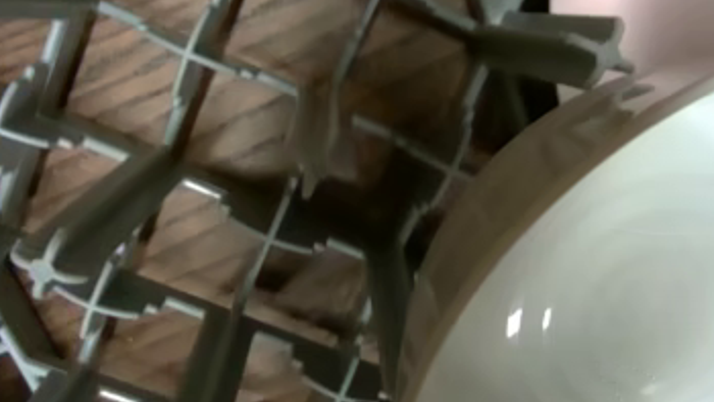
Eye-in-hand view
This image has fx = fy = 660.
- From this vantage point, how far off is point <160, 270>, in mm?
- 217 millimetres
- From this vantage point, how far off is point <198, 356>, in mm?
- 180 millimetres
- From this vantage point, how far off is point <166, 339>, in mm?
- 220 millimetres
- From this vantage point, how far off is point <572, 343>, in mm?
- 121 millimetres
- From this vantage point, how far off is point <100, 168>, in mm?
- 205 millimetres
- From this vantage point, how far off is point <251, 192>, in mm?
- 209 millimetres
